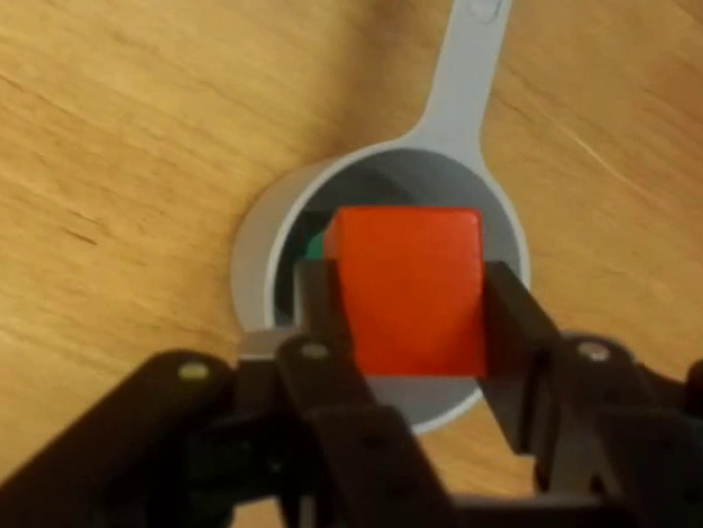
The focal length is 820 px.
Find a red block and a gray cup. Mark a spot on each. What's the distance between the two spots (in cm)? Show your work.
Red block: pixel (407, 251), depth ≈ 16.2 cm
Gray cup: pixel (421, 169), depth ≈ 25.2 cm
Gap across the image ≈ 3.0 cm
Depth gap = 25.2 − 16.2 = 9.0 cm
Straight-line distance = √(gap across the image² + depth gap²) = √(3.0² + 9.0²) = 9.5 cm
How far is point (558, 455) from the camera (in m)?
0.12
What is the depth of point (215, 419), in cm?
11.6
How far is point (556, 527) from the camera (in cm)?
9.2
